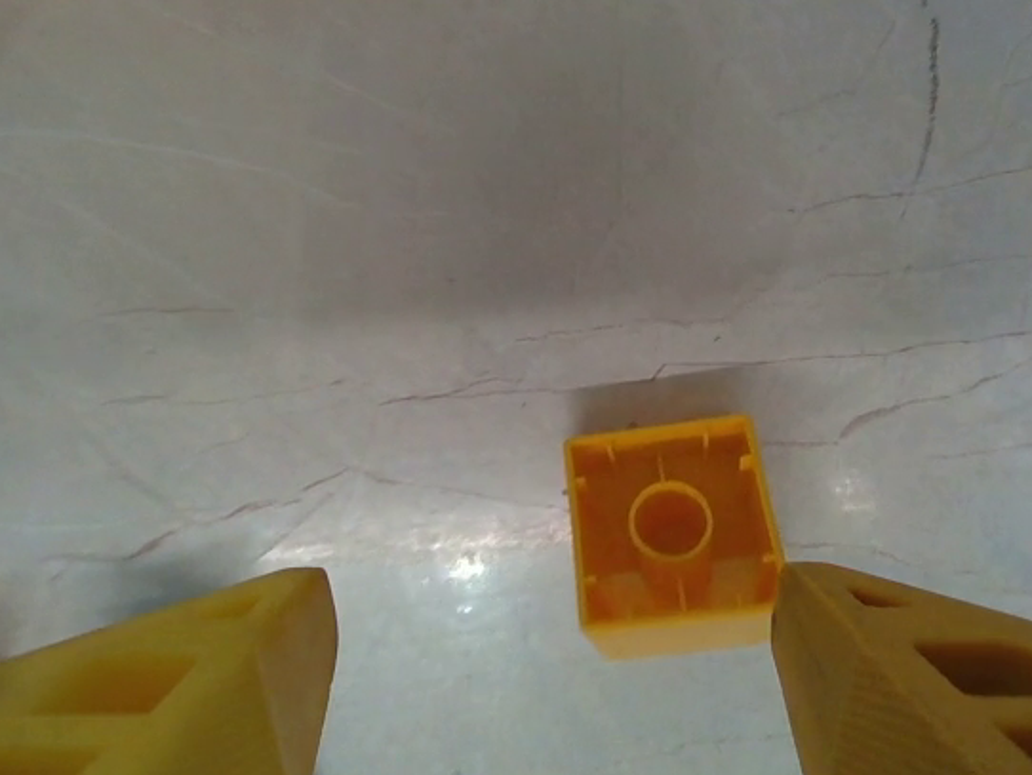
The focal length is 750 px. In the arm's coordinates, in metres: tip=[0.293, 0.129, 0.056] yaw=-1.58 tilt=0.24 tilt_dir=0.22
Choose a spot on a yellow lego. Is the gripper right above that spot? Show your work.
Yellow lego: at (676, 543)
Where the gripper would land: (560, 497)
Offset right in the picture ≈ 0.019 m
Offset up in the picture ≈ -0.009 m
Picture right, in the arm's axes = (cos(yaw), sin(yaw)) = (cos(-1.58), sin(-1.58)) = (-0.009, -1.000)
Picture up, in the arm's axes = (-sin(yaw), cos(yaw)) = (1.000, -0.009)
Move = offset right * picture right + offset up * picture up = 0.019 * (-0.009, -1.000) + (-0.009) * (1.000, -0.009) = (-0.009, -0.019) m
New position = tip + move = (0.293, 0.129) + (-0.009, -0.019) = (0.284, 0.110) m
Length of the move = sqrt((-0.009)^2 + (-0.019)^2) = 0.021 m
Lined up (within 0.02 m)? 0.021 >= 0.02, so no
